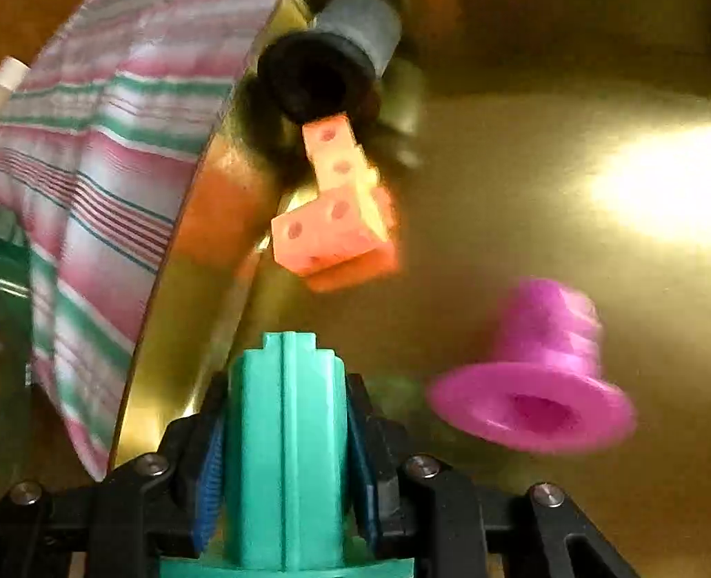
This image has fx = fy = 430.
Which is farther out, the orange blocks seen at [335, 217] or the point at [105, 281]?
The point at [105, 281]
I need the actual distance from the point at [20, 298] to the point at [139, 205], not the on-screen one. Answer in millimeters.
158 millimeters
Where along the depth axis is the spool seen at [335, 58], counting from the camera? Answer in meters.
0.156 meters
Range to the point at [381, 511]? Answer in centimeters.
7.5 centimeters
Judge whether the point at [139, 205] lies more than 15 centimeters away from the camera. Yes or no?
Yes
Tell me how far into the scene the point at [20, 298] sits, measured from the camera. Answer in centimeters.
27.5 centimeters
